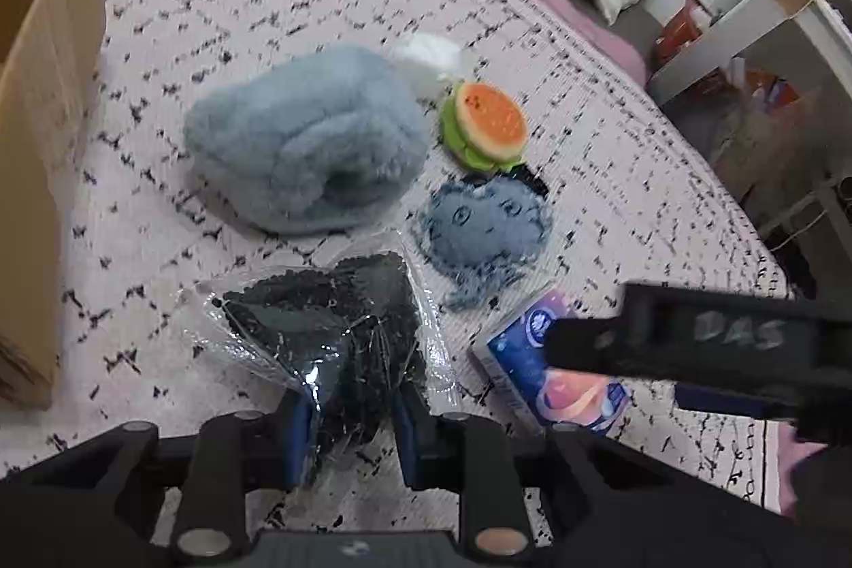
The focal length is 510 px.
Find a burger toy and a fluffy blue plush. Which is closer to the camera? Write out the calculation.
Burger toy: at (485, 125), depth ≈ 26.7 cm
Fluffy blue plush: at (305, 139), depth ≈ 17.1 cm
Compare the depths: 17.1 < 26.7
Closer to the camera: fluffy blue plush
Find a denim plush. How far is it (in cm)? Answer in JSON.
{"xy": [485, 227], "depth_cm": 22.4}
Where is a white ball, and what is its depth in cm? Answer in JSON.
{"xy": [427, 57], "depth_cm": 28.0}
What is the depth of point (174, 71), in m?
0.249
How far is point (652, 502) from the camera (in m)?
0.061
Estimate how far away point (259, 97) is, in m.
0.179
